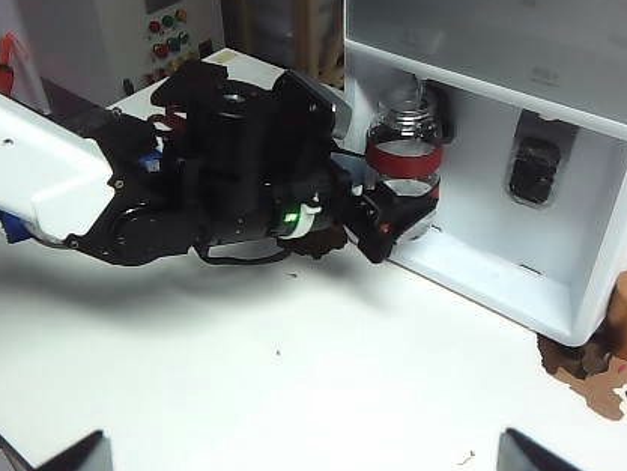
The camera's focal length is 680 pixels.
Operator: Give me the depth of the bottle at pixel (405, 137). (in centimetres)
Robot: roughly 54.8 cm
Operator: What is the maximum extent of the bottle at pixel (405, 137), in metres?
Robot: roughly 0.089 m
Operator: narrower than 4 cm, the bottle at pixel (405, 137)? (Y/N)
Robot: N
